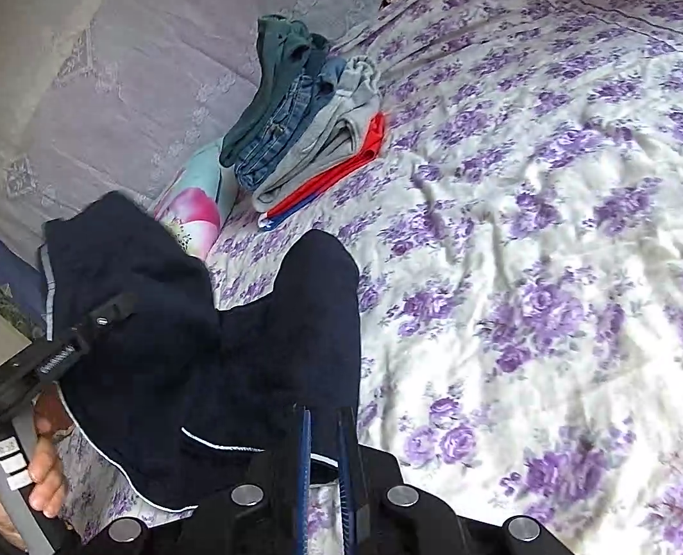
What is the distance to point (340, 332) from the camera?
0.26m

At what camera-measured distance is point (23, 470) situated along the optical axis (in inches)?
7.12

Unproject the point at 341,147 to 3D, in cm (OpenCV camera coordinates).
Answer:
(0.1, -17.8, 52.2)

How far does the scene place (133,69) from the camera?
2.488 feet

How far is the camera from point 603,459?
5.09 inches

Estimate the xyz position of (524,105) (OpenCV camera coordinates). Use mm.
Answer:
(191, -183, 355)

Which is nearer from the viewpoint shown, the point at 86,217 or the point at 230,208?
the point at 86,217

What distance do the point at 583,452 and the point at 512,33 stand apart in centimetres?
58.4

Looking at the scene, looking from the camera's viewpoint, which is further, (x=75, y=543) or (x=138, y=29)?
(x=138, y=29)

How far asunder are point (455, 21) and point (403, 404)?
1.984 feet

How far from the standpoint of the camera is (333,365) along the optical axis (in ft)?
0.81

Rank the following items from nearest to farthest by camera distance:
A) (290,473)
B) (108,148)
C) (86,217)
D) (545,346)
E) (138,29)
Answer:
1. (290,473)
2. (545,346)
3. (86,217)
4. (138,29)
5. (108,148)

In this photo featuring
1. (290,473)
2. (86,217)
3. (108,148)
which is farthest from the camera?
(108,148)

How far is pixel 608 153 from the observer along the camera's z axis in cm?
23.6

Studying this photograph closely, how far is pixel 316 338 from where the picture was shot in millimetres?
255

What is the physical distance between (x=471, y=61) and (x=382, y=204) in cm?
31.3

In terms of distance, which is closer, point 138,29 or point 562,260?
point 562,260

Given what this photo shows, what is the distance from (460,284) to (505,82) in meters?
0.31

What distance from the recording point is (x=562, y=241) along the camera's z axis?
0.23m

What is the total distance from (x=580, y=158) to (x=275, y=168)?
1.364 ft

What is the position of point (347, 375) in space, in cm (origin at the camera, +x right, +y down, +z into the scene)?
(0.4, 6.2, 24.6)

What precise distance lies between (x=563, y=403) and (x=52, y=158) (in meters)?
1.24

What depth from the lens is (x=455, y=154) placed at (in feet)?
1.26
